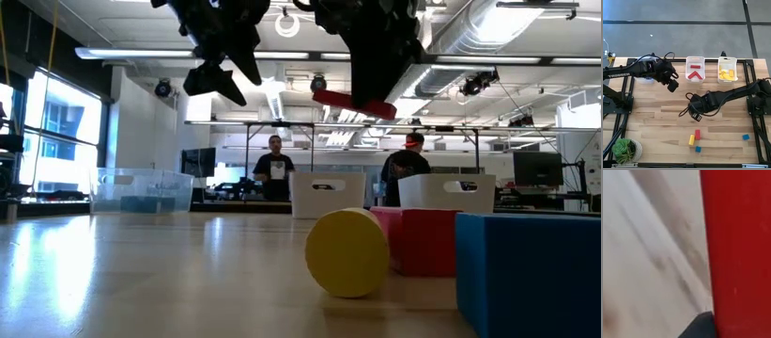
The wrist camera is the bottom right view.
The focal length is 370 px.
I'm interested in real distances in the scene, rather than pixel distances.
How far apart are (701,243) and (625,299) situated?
2.33 inches

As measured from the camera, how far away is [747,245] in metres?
0.084

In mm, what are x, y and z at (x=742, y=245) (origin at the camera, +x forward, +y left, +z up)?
(84, -13, 2)

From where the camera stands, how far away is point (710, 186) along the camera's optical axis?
82 millimetres

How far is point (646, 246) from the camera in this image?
240 millimetres

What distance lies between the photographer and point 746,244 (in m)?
0.084

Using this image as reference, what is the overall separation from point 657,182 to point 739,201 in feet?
0.541

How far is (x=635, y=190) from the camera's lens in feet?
0.788

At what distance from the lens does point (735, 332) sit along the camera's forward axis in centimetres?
9.1

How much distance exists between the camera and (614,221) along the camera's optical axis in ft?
0.788

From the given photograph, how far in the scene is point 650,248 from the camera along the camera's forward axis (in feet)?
0.786

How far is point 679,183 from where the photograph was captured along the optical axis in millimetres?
240

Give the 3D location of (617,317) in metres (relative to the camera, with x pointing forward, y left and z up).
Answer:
(0.239, 0.043, -0.040)

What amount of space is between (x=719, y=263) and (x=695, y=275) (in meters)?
0.153

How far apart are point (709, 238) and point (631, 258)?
0.522 feet

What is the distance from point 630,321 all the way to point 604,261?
4.0cm

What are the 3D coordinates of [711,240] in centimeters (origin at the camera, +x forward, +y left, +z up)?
(8.6, -0.6, 0.3)
